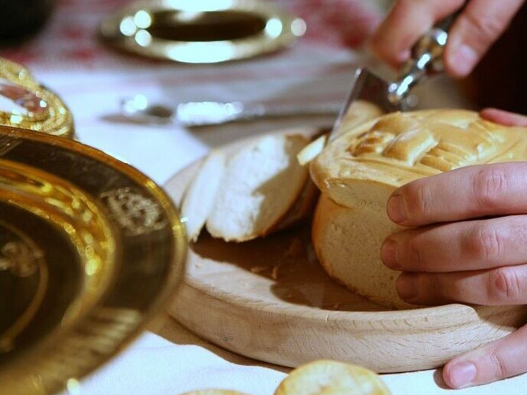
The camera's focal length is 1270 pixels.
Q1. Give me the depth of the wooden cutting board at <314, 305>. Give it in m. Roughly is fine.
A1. 0.65

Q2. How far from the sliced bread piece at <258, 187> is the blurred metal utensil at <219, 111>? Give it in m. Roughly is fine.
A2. 0.18

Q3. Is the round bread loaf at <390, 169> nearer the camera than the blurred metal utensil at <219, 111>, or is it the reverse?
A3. round bread loaf

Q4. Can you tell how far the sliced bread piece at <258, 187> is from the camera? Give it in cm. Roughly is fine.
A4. 72

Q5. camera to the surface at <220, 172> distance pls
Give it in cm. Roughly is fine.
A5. 73

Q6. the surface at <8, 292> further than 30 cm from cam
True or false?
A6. True

